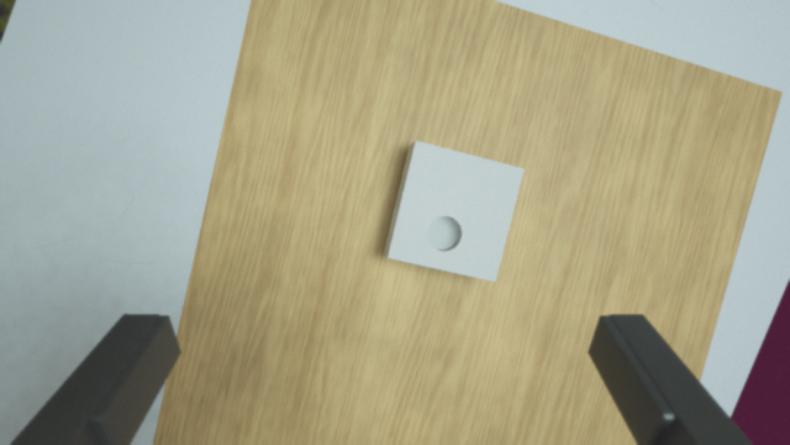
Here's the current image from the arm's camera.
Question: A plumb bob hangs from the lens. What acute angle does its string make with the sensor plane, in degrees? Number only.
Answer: 82

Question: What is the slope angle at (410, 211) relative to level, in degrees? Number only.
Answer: 0

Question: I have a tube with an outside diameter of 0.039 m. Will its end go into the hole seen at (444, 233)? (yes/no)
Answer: No.

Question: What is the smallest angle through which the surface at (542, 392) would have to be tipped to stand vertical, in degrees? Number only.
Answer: 90

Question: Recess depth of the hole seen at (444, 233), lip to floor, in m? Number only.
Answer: 0.011

